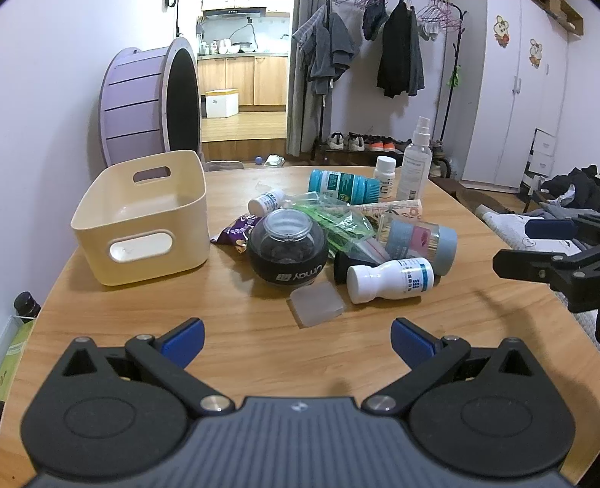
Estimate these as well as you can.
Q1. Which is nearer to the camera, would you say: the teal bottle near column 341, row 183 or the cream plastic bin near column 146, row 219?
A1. the cream plastic bin

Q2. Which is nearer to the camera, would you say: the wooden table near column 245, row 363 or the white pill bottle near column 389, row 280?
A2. the wooden table

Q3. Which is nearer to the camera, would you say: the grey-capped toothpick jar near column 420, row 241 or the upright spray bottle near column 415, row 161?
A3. the grey-capped toothpick jar

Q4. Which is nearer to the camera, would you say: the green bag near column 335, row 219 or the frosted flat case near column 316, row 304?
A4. the frosted flat case

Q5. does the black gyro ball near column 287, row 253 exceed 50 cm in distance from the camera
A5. no

